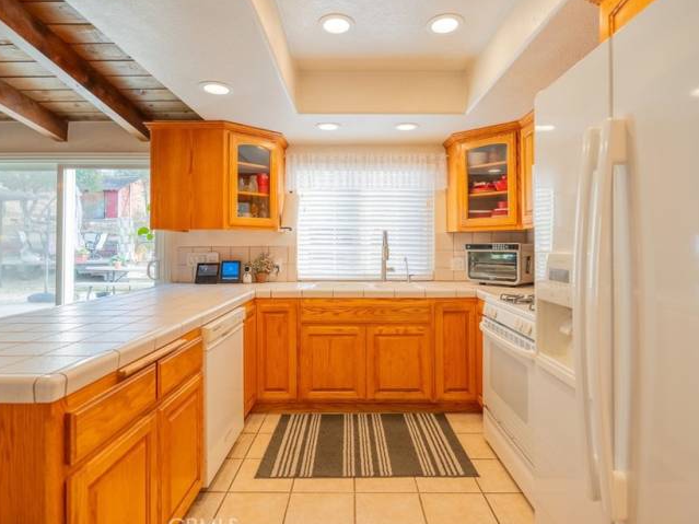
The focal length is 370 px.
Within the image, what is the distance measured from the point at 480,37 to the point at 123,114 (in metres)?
2.44

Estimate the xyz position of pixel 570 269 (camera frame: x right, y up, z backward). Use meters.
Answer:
(0.59, -0.02, -0.97)

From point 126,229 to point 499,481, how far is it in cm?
327

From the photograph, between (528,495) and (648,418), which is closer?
(648,418)

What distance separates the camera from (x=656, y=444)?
682 millimetres

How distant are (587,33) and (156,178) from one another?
2.77 m

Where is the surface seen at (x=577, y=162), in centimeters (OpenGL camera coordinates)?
(58, 25, -93)

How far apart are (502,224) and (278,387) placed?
204 centimetres

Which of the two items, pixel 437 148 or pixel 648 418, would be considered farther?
pixel 437 148

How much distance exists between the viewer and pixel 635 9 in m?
1.04

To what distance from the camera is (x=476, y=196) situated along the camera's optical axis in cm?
295

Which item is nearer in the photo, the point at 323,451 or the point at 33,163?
the point at 323,451

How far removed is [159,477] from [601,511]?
4.38 ft

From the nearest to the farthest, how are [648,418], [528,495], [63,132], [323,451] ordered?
[648,418]
[528,495]
[323,451]
[63,132]

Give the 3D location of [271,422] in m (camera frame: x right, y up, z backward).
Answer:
(-0.52, -1.08, -2.49)

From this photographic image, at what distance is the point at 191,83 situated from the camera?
213cm

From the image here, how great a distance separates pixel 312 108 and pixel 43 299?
2.77m

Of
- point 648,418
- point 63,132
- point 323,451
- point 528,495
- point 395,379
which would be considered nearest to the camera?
point 648,418

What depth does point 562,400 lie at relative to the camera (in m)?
1.02

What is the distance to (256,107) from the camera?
2465 millimetres

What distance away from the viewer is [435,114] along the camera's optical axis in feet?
8.33

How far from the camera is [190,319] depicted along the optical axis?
1.57 m

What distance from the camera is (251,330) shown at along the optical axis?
2.50 metres
